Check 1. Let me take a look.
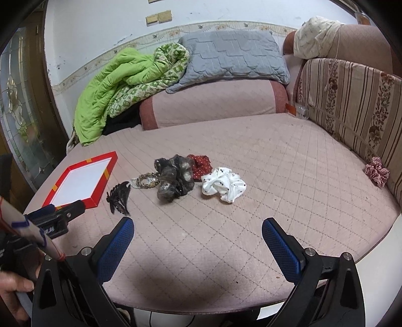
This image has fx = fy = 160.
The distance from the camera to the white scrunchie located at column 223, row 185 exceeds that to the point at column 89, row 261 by two hundred twenty-one millimetres.
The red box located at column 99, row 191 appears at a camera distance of three hundred sixty-three millimetres.
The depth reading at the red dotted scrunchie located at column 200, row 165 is three hundred seventy-four millimetres.
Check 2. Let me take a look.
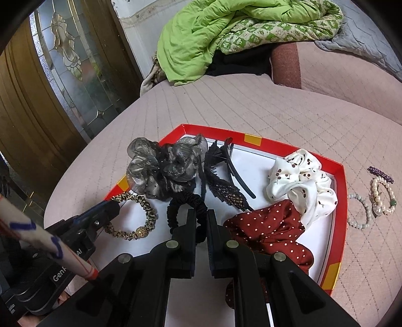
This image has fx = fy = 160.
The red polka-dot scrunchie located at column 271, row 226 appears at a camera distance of one hundred eleven millimetres.
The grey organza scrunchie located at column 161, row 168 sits one hundred sixty-four millimetres from the camera.
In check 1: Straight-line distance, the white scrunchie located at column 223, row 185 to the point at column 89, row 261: two hundred forty-four millimetres.
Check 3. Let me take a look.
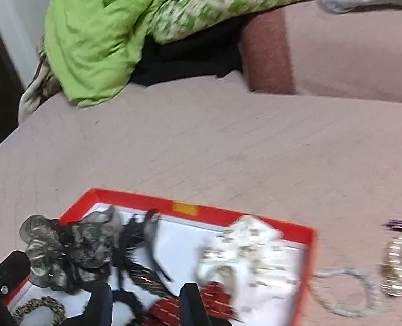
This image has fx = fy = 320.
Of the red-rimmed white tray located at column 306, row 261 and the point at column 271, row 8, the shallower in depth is the red-rimmed white tray located at column 306, row 261.
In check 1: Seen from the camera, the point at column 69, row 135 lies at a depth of one thousand twenty-one millimetres.
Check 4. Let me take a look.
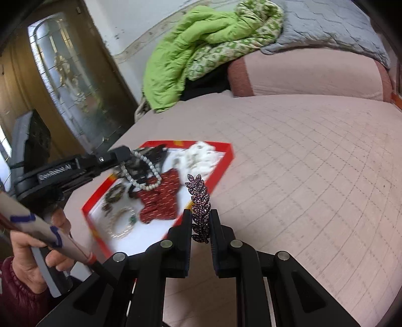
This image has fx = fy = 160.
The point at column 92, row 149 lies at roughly nine hundred twenty-six millimetres from the camera.
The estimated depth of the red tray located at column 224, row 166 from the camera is two hundred sixty-two millimetres.
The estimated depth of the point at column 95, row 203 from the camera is three hundred twenty-two millimetres.
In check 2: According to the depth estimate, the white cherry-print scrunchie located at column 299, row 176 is one hundred thirty-nine millimetres from the camera.
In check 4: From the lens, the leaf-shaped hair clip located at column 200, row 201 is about one hundred thirty-four millimetres away.
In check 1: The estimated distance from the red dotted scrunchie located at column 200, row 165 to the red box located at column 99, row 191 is two hundred eighty-seven millimetres.
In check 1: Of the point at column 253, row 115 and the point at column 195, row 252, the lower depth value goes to the point at column 195, row 252.
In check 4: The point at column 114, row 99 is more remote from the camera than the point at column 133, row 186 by seven hundred seven millimetres.
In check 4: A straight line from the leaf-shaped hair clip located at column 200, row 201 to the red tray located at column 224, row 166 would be one hundred forty millimetres long.
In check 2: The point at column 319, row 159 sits one hundred fifty-six millimetres from the camera.
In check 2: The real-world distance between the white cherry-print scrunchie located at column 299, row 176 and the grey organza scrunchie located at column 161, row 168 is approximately one hundred forty-nine millimetres.
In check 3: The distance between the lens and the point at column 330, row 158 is four hundred eleven millimetres.
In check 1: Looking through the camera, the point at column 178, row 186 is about three hundred thirteen millimetres away.
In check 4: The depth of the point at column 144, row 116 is eight hundred thirty-four millimetres.
